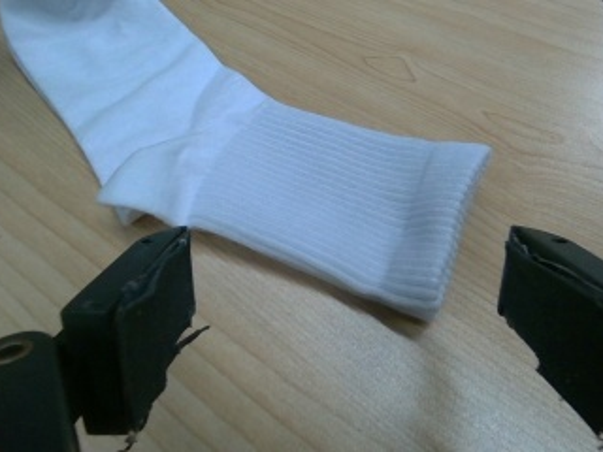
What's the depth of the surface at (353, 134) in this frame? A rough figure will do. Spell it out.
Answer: eighteen centimetres
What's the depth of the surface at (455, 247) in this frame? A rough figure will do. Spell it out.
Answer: fourteen centimetres
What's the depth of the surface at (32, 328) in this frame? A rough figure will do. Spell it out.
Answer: sixteen centimetres
